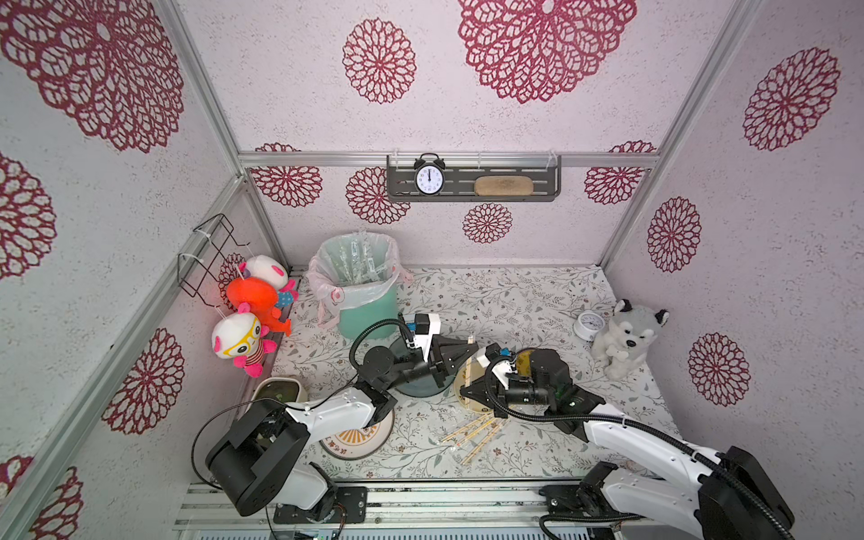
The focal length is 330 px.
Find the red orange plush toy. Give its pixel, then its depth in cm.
(269, 313), 98.2 cm
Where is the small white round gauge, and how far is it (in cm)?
(588, 324), 103.1 cm
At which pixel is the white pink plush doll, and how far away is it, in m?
(287, 290), 1.047 m
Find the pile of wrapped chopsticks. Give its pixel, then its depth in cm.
(474, 436), 85.6 cm
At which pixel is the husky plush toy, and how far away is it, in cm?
(623, 344), 85.6 cm
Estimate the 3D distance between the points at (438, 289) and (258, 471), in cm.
83.0
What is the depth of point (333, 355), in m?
1.009
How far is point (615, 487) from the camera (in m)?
0.620
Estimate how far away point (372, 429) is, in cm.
86.3
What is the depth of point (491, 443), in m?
0.846
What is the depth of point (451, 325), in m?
1.079
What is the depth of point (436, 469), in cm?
80.9
